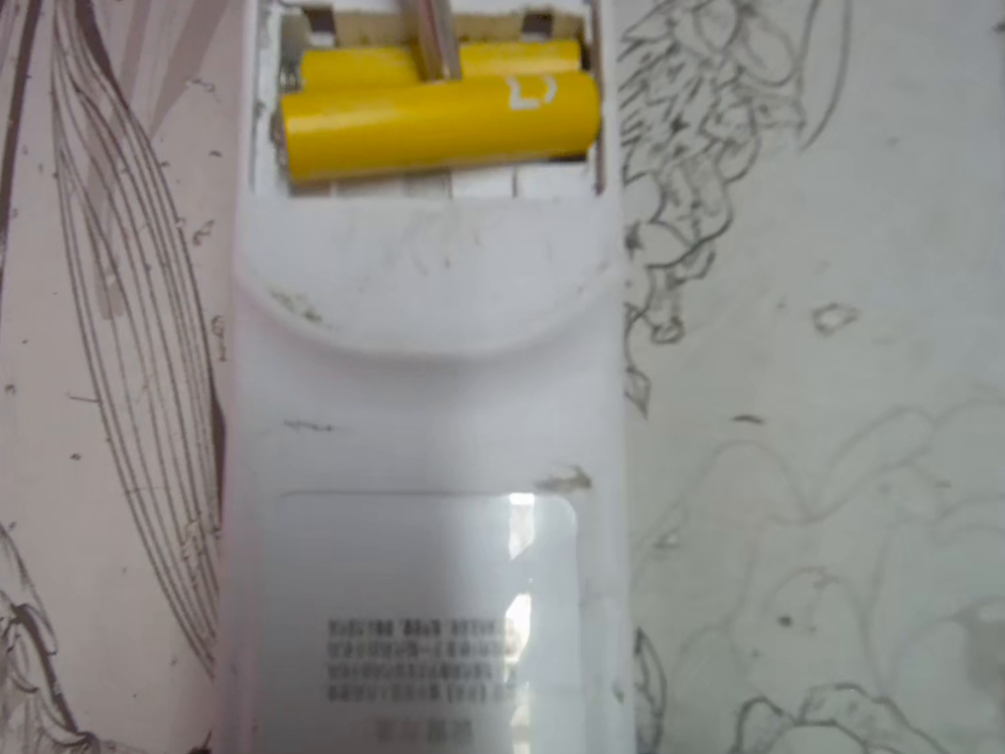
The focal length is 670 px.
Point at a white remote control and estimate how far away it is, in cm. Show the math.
Pixel: (424, 450)
Endpoints: (224, 479), (624, 479)
Span in the image = 624 - 224 = 400 px
Actual span ~ 5.3 cm
Distance = focal length * actual span / span in the image = 670 * 5.3 / 400 = 8.9 cm
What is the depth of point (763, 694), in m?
0.092
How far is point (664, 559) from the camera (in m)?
0.099
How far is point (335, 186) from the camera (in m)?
0.096
